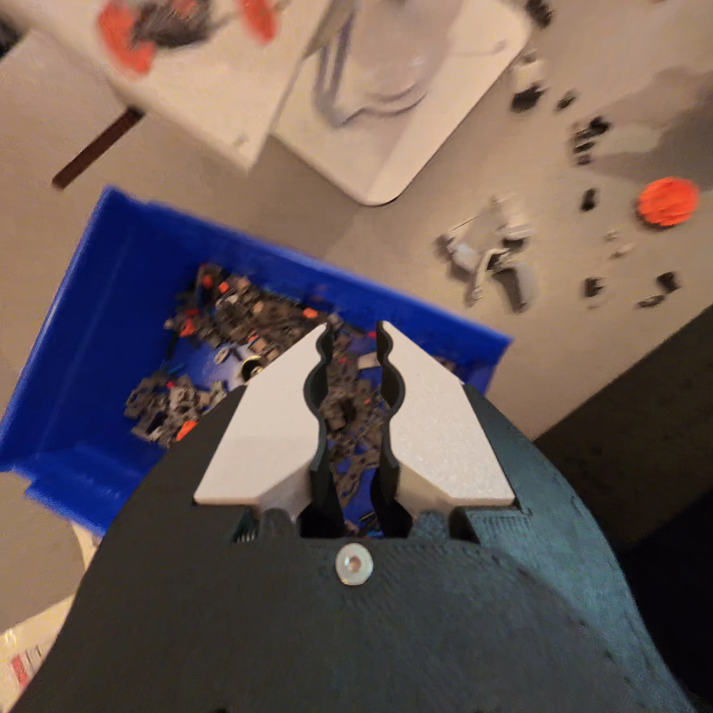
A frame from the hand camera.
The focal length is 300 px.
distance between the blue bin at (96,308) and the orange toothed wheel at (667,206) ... 46.1 cm
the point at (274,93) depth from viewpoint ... 12.9 cm
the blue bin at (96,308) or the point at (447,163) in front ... the blue bin at (96,308)
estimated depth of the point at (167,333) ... 29.0 cm
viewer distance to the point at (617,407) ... 24.0 cm
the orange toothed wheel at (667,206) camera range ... 24.9 cm
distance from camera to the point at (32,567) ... 30.2 cm
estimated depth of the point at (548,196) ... 26.9 cm
